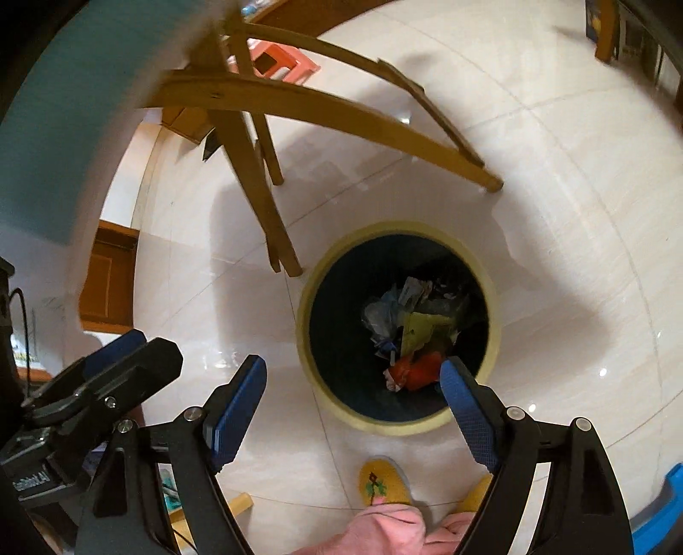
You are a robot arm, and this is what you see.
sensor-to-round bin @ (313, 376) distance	30 cm
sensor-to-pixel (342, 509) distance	55 cm
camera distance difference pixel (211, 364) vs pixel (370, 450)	30 cm
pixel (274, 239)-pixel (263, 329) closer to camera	pixel (274, 239)
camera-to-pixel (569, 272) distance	40 cm
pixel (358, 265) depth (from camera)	38 cm
